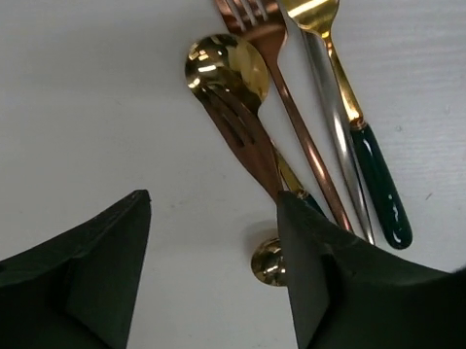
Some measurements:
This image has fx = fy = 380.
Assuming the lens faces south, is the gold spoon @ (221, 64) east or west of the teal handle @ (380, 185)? east
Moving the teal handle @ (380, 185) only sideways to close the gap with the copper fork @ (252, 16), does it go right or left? left
